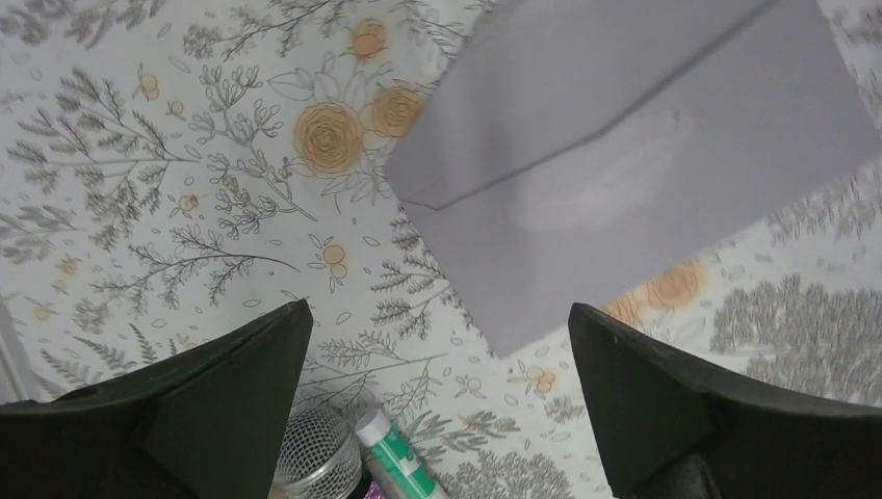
[request] How far must the jaws travel forward to reach the level of the light grey paper envelope @ (754, 129) (cm)? Tell me briefly.
[reply] Approx. 10.9 centimetres.
[request] Sideways distance, fingertips to the light grey paper envelope @ (754, 129) (cm)? Tell me briefly.
[reply] That's 15.8 centimetres right.
